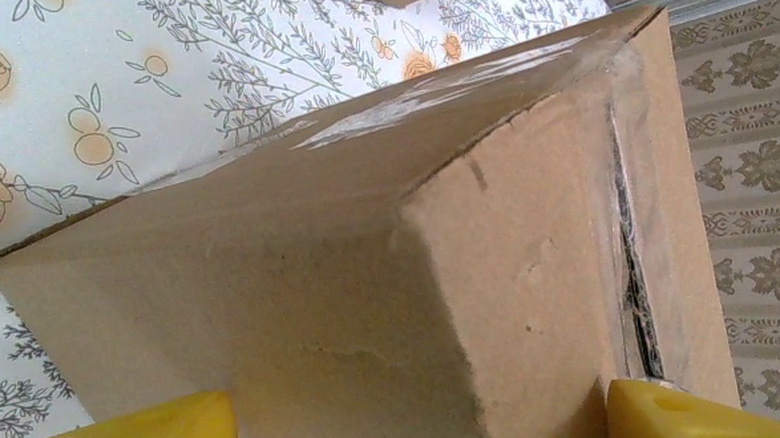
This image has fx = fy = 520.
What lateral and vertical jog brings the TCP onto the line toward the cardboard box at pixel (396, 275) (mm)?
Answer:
left by 2; up by 41
